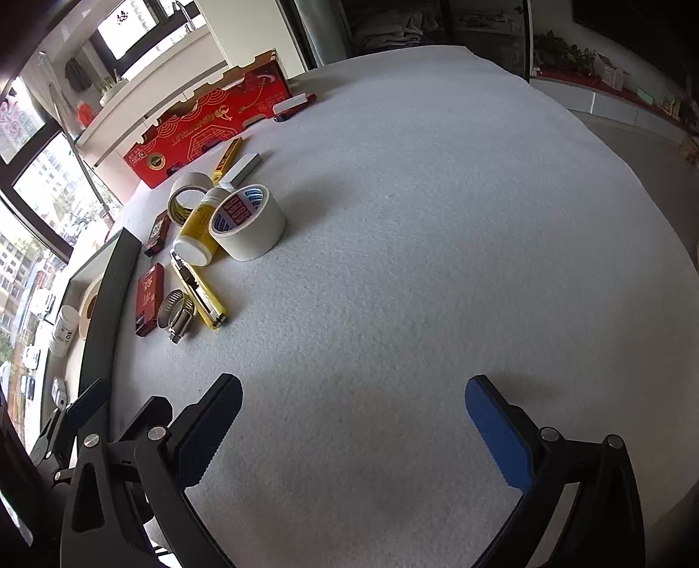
Prompt: Of the two, the spot at x=520, y=366 and the spot at x=497, y=136, which one is farther back?
Response: The spot at x=497, y=136.

Prompt: Of the two, the spot at x=315, y=458 and the spot at x=441, y=272, which one is farther back?
Response: The spot at x=441, y=272.

Prompt: Of the two, the spot at x=511, y=450 and the spot at x=371, y=184, which one is farther back?
Response: The spot at x=371, y=184.

Prompt: Quick one: depth of the spot at x=385, y=439?
Response: 0.110 meters.

